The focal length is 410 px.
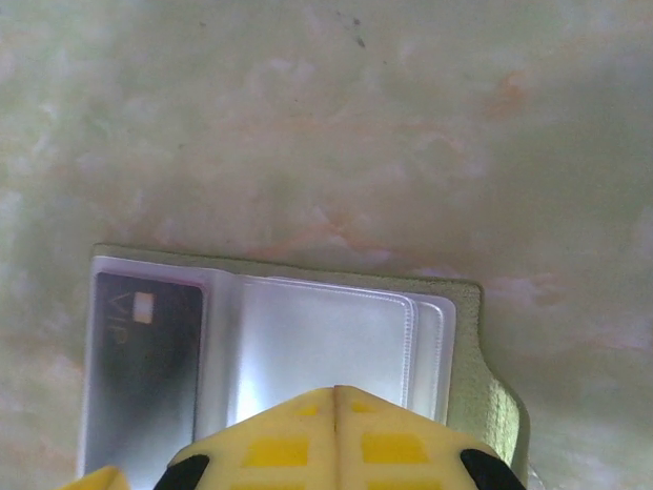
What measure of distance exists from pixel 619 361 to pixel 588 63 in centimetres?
8.3

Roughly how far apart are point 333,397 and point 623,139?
10.3 centimetres

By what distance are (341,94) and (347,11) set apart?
28 mm

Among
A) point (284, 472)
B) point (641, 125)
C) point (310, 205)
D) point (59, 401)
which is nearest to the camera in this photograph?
point (284, 472)

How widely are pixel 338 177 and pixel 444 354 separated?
6.7cm

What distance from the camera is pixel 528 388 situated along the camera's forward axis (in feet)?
0.39

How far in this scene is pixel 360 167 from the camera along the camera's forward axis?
136 millimetres

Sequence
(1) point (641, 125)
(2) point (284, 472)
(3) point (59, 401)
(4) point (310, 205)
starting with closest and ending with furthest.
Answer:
(2) point (284, 472) → (1) point (641, 125) → (4) point (310, 205) → (3) point (59, 401)

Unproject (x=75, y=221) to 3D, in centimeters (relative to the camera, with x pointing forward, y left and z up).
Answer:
(18.3, 11.3, 1.1)

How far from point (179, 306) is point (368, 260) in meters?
0.07

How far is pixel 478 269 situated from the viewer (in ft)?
0.40

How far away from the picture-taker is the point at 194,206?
0.16 meters

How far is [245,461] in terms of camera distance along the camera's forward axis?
0.212 ft

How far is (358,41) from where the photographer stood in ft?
0.45

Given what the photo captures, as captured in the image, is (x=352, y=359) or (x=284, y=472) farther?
(x=352, y=359)

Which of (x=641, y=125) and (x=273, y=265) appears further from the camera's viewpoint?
(x=273, y=265)

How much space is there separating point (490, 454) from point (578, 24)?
117 millimetres

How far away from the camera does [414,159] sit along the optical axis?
130 mm

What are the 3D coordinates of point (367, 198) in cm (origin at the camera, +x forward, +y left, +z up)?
(13.5, -1.3, 1.5)

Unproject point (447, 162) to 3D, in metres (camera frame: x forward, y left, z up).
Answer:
(0.126, -0.037, 0.025)

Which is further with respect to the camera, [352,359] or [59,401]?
[59,401]

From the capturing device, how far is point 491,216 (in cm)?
12.2

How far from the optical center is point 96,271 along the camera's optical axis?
0.18 metres
